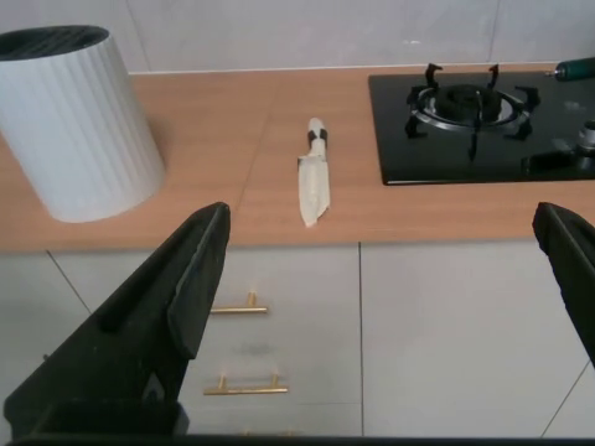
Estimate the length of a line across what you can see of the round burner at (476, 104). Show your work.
True size: about 10.5 cm
Edge pixels: (434, 104), (500, 104)
Apparent size = 500 - 434 = 66 px
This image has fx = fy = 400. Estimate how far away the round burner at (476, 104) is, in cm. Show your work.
Depth = focal length * true size / apparent size = 400 * 10.5 / 66 = 63.6 cm
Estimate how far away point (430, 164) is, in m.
0.56
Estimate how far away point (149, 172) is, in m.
0.52
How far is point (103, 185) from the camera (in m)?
0.46
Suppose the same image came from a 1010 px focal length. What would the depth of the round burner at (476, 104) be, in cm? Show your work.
Depth = focal length * true size / apparent size = 1010 * 10.5 / 66 = 160.7 cm
